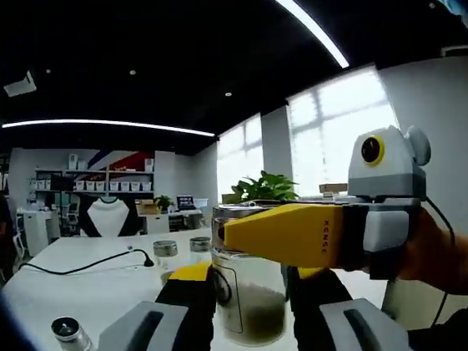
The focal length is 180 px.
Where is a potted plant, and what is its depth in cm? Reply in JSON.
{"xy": [271, 186], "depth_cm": 99.6}
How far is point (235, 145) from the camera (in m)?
4.038
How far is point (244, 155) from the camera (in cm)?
380.7
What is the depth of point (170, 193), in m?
4.881
